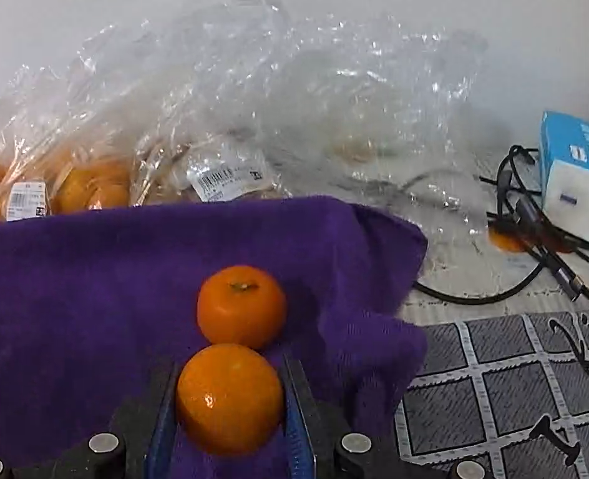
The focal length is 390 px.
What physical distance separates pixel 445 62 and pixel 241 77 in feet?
0.495

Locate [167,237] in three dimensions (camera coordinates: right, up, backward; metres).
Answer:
(-0.077, 0.002, -0.226)

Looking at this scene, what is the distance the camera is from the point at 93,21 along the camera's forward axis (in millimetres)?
284

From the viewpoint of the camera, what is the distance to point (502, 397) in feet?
0.508

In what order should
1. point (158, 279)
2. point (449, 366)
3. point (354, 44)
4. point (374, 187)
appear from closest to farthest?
point (449, 366), point (158, 279), point (354, 44), point (374, 187)

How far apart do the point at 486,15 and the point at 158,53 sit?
31.1 cm

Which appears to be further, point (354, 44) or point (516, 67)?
point (516, 67)

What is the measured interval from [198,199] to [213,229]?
0.118 ft

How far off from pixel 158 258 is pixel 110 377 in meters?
0.083

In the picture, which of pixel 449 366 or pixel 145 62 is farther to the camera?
pixel 145 62

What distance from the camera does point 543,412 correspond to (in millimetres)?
144

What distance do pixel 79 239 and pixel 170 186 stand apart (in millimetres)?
72

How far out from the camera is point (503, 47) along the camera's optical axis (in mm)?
317

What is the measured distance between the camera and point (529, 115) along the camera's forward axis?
1.175 feet

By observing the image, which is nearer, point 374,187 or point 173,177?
point 173,177

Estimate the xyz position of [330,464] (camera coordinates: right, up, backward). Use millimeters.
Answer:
(9, -46, -70)

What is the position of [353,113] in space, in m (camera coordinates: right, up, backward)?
(0.048, 0.097, -0.285)

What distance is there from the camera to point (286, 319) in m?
0.194

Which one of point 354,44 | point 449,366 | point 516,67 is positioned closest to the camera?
point 449,366

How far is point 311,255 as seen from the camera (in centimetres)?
21.5

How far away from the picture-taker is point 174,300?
208mm

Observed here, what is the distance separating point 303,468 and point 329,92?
0.842ft

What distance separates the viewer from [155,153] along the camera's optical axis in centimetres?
27.5
